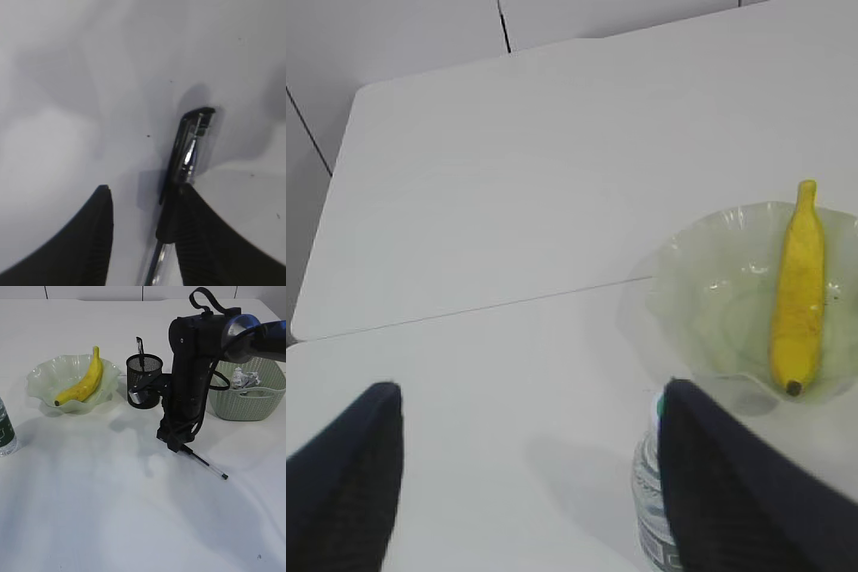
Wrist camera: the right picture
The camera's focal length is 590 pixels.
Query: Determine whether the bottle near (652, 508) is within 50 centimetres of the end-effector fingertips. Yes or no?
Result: yes
